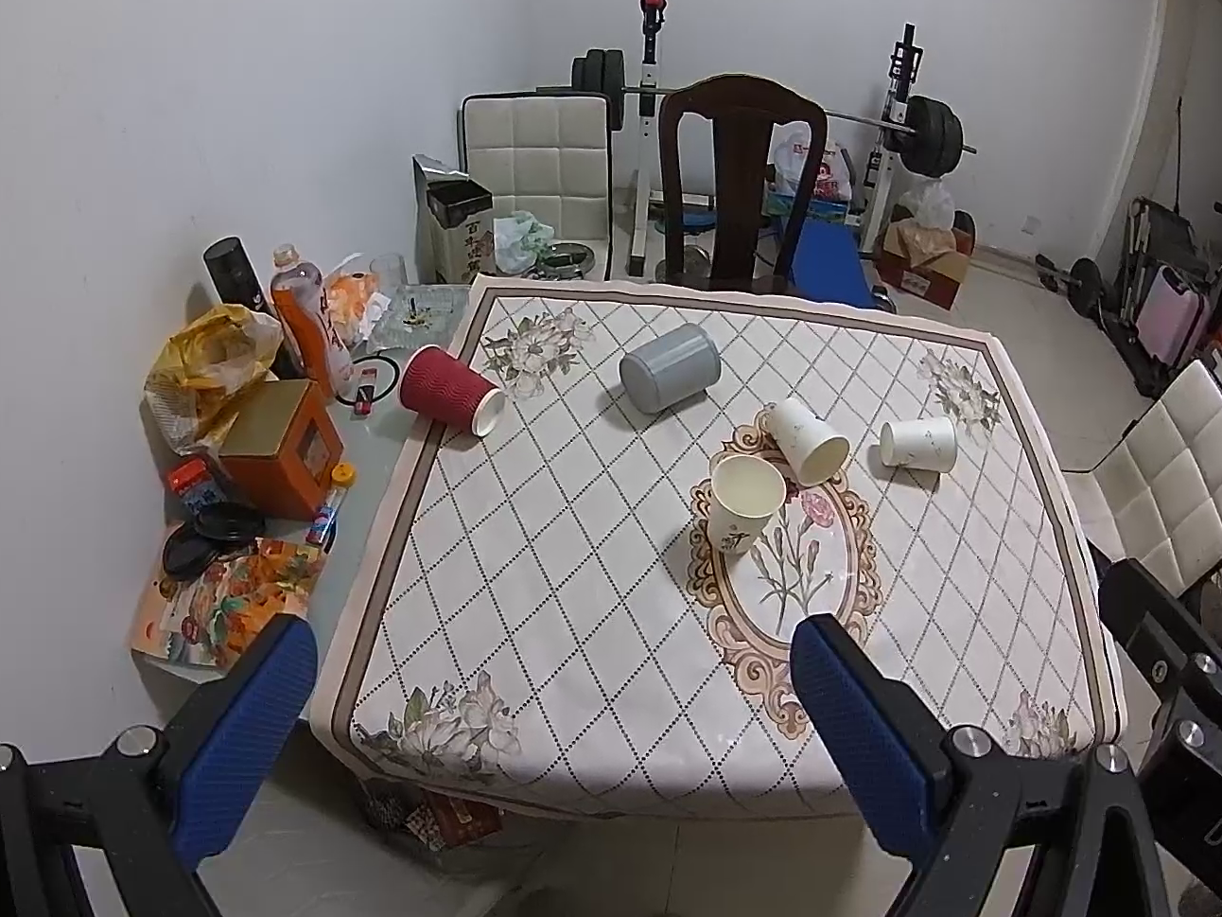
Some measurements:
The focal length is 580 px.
Query: How long is the grey cup at [679, 363] in reality?
Result: approx. 4.7 inches
Query: Ignore everything else; how wide is the grey cup at [679, 363]?
Result: approx. 3.1 inches
Query: need width of the red ribbed cup at [438, 389]
Result: approx. 2.7 inches
Query: Which is more close to camera, the orange box at [280, 452] or the red ribbed cup at [438, 389]?
Result: the orange box
